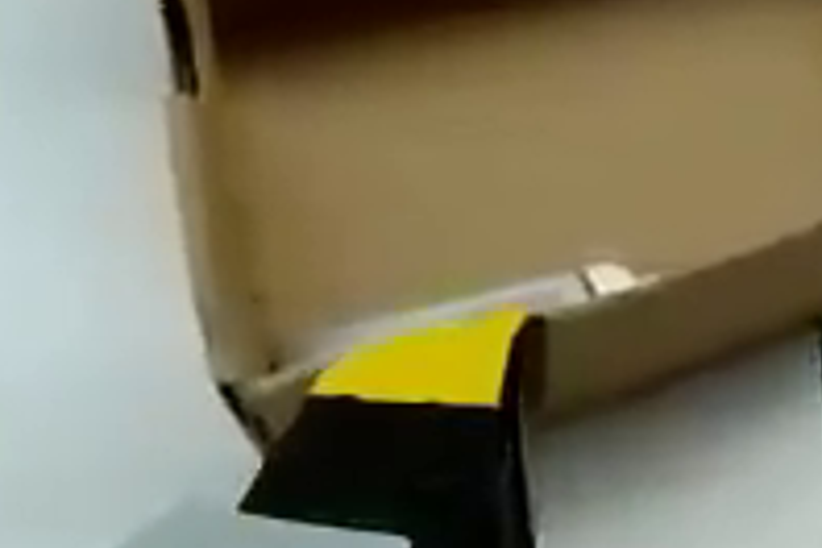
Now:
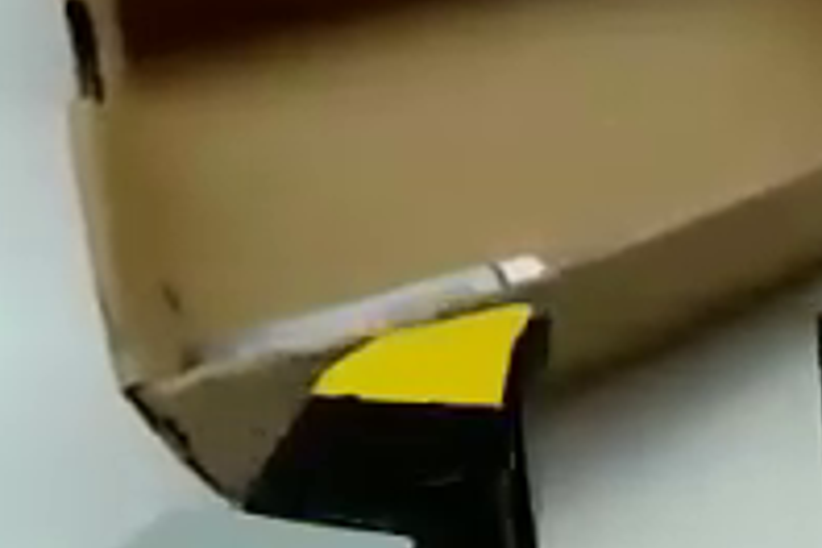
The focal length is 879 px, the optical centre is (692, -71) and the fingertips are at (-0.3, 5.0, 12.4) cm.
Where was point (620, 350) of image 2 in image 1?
[682, 359]
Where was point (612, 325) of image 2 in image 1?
[686, 336]
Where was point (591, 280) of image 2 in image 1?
[684, 291]
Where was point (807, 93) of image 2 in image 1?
out of view
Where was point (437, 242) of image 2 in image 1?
[525, 249]
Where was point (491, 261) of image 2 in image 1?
[579, 270]
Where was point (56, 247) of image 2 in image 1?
[147, 240]
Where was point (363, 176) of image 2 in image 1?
[453, 180]
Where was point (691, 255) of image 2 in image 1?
[776, 270]
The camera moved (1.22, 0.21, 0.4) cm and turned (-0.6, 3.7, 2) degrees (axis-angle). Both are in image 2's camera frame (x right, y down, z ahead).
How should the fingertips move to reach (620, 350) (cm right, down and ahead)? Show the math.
Match in image 1: (682, 359)
Lens distortion: too large to triangulate
Depth ≈ 20.8 cm
Right of the camera ≈ -1.9 cm
Down from the camera ≈ 10.9 cm
Offset = (right, down, depth) - fingertips = (-1.9, 10.9, 20.8) - (-0.3, 5.0, 12.4) = (-1.6, 5.9, 8.4) cm
Would the fingertips close on that exact spot? no
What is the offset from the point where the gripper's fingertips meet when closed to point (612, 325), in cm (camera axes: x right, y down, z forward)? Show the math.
Match in image 1: (686, 336)
Lens distortion: too large to triangulate
Depth ≈ 18.9 cm
Right of the camera ≈ -1.9 cm
Down from the camera ≈ 9.2 cm
Offset = (right, down, depth) - fingertips = (-1.9, 9.2, 18.9) - (-0.3, 5.0, 12.4) = (-1.6, 4.2, 6.5) cm
Would the fingertips close on that exact spot? no
